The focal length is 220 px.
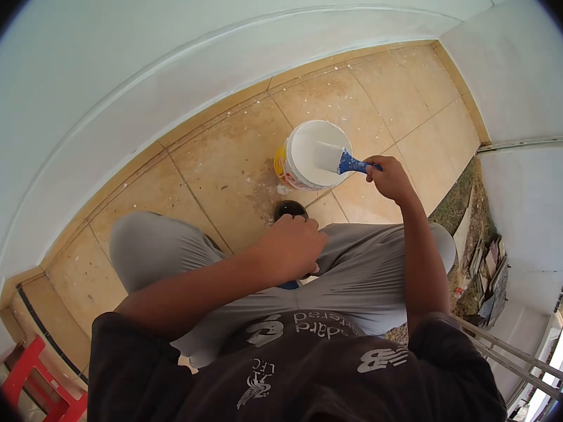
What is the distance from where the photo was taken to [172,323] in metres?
0.229

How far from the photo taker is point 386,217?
819mm

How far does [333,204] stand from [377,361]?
2.018ft

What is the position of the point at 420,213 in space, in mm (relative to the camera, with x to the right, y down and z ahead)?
(243, 3, 324)

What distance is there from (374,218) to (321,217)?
0.235 metres

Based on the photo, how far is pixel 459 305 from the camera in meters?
1.162

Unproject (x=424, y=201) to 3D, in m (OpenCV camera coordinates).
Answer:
(0.681, -0.049, 0.874)

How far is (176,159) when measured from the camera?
24.62 inches

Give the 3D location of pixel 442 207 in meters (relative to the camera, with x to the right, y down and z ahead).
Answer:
(0.940, -0.028, 1.009)

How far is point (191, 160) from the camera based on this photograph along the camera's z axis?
63.8cm

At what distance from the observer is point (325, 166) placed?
51.6 centimetres

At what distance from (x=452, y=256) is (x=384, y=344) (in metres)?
0.294

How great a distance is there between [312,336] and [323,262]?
0.924ft

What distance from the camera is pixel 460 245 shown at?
109.7cm

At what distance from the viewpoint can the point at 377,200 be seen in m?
0.807

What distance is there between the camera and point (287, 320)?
12.05 inches
